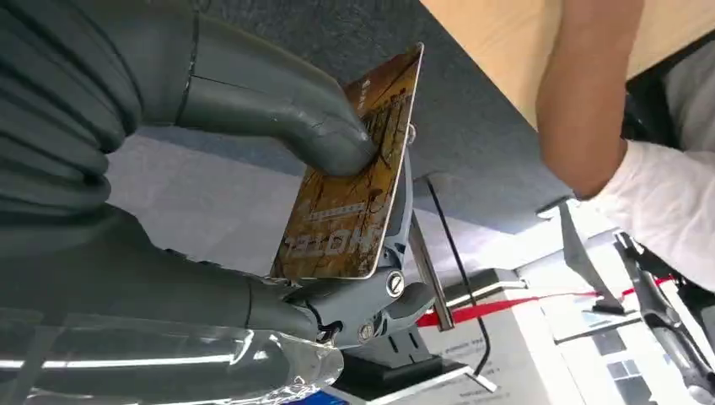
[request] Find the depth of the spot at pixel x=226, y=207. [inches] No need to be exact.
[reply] 76 in
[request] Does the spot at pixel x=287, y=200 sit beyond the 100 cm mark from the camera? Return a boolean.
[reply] true
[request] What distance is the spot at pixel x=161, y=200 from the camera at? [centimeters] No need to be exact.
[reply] 174 cm
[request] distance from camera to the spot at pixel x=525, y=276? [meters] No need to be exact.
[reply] 4.80 m
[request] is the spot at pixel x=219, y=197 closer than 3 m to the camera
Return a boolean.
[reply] true
